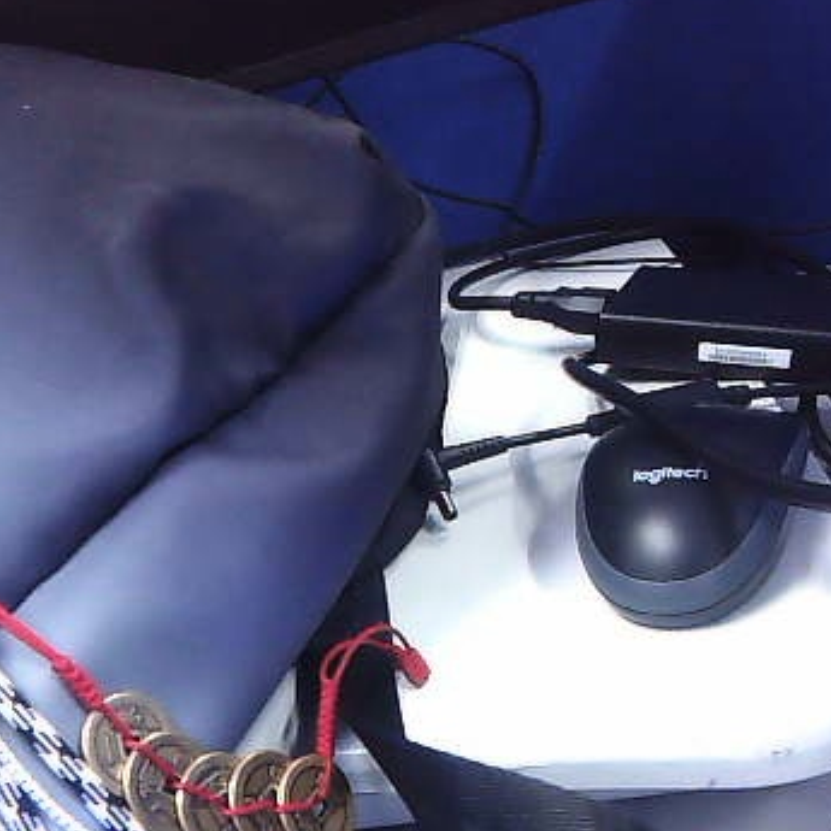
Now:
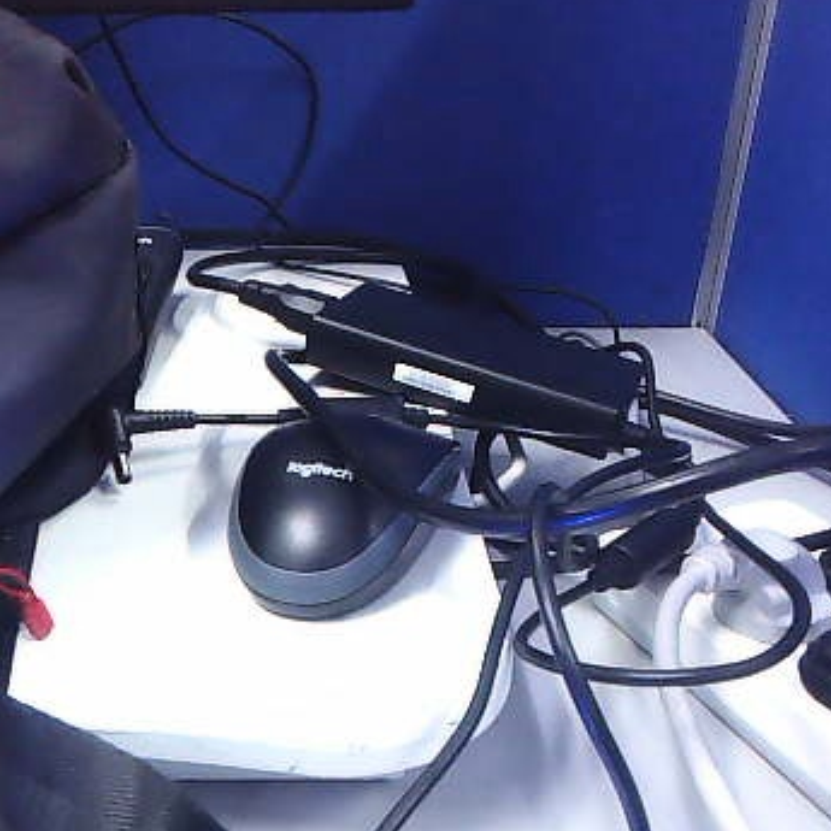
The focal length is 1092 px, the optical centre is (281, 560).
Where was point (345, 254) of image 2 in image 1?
[595, 239]
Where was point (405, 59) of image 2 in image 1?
[627, 31]
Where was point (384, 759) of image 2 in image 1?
[813, 761]
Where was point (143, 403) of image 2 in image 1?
[450, 438]
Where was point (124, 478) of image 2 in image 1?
[450, 515]
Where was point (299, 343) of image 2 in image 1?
[588, 344]
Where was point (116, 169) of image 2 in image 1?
[418, 226]
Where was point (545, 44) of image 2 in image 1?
out of view
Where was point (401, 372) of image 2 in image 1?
[705, 351]
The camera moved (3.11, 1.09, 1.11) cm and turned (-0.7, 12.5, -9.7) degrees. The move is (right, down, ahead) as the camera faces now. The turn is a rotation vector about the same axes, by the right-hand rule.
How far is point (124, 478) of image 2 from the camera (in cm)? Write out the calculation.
Same point in image 1: (450, 515)
Lens distortion: small
Without the rotation = (450, 515) rotated by (0.7, -12.5, 9.7) degrees = (218, 511)
Disparity in x = 218 − 124 = 94 px
Pixels from centre = 218 − 281 = -63 px
Depth = (focal length × move right − pixels from centre × move ahead) ÷ disparity = (1092 × 3.11 − (-63) × 1.11) ÷ 94 = (3396.12 − (-69.93)) ÷ 94 = 3466.05 ÷ 94 = 36.9 cm
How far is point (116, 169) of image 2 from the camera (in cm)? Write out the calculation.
Same point in image 1: (418, 226)
Lens distortion: small
Without the rotation = (418, 226) rotated by (0.7, -12.5, 9.7) degrees = (235, 222)
Disparity in x = 235 − 116 = 119 px
Pixels from centre = 235 − 281 = -46 px
Depth = (focal length × move right − pixels from centre × move ahead) ÷ disparity = (1092 × 3.11 − (-46) × 1.11) ÷ 119 = (3396.12 − (-51.06)) ÷ 119 = 3447.18 ÷ 119 = 29.0 cm
